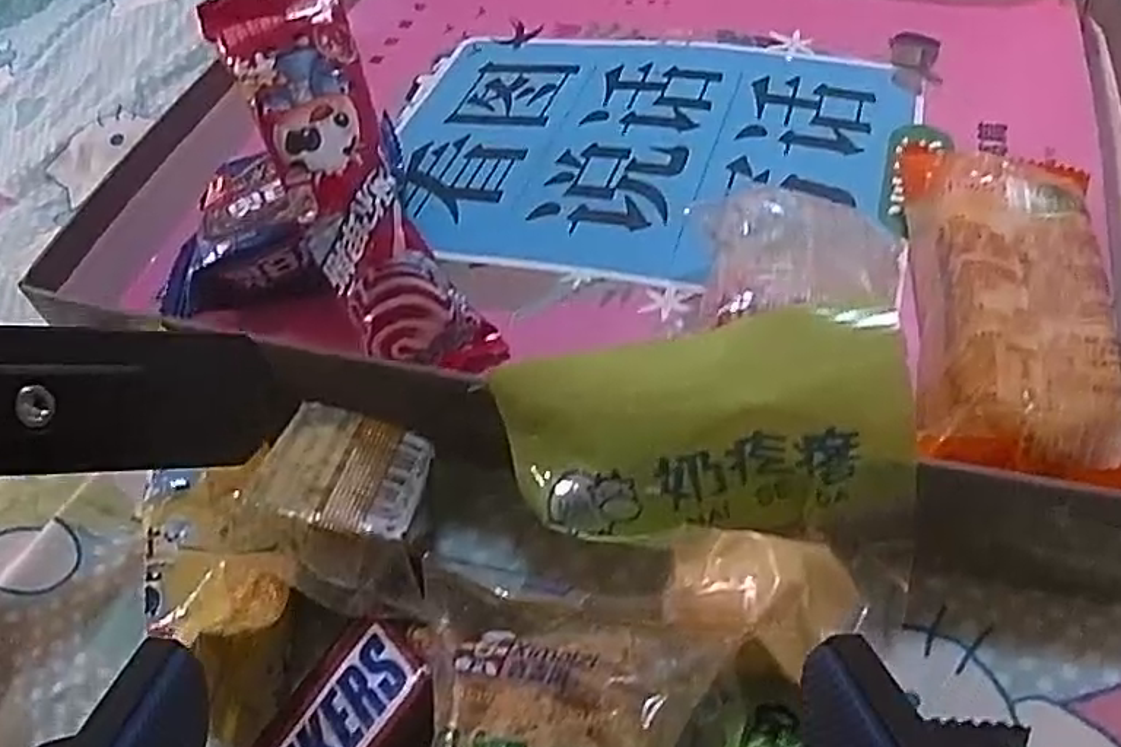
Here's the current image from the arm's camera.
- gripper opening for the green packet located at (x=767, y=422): 0.035 meters
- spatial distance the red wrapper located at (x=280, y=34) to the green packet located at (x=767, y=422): 0.149 meters
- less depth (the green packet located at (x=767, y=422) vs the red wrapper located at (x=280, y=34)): the green packet
